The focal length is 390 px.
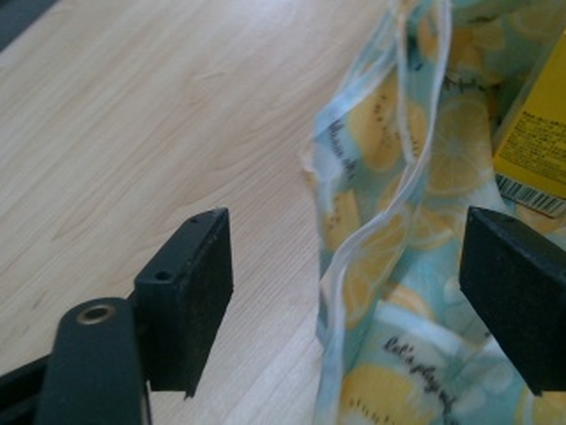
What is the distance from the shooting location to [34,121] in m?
0.297

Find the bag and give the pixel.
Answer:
[370,234]

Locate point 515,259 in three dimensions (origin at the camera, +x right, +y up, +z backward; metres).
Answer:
(0.048, -0.010, -0.077)

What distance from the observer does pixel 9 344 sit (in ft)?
0.777

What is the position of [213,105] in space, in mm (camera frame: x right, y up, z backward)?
(-46, 72, -262)

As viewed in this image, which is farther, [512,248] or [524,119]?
[524,119]

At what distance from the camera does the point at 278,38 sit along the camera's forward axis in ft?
0.885

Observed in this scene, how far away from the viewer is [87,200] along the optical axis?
0.852 ft

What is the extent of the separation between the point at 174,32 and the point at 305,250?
0.201 meters

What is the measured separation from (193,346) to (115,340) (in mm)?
18

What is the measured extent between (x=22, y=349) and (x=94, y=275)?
0.058 meters

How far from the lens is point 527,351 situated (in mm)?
73

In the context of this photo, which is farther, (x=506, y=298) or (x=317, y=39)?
(x=317, y=39)

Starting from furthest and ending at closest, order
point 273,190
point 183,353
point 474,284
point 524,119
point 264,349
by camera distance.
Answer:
point 273,190 → point 264,349 → point 524,119 → point 474,284 → point 183,353

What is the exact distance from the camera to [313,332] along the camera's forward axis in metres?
0.197

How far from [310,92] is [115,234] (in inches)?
5.98

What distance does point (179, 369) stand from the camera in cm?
7.3

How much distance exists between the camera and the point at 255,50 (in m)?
0.270
